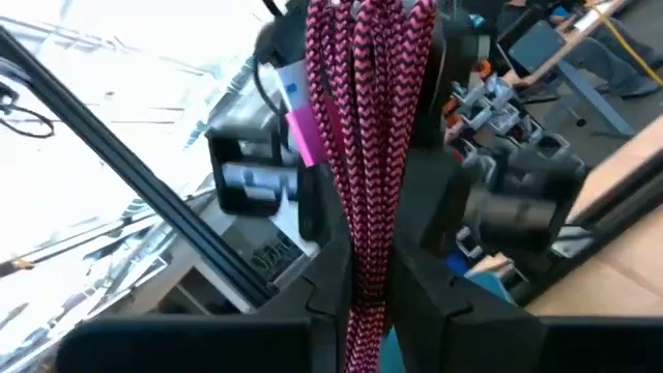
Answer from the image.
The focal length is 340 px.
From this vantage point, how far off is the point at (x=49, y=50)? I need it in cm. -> 237.1cm
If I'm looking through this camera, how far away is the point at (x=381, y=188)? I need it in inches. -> 3.3in
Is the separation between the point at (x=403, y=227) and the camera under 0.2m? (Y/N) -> Y
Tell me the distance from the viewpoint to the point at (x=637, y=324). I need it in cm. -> 3.5cm
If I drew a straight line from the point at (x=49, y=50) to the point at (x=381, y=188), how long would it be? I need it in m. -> 3.222m
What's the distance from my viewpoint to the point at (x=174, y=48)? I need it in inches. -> 129.2in
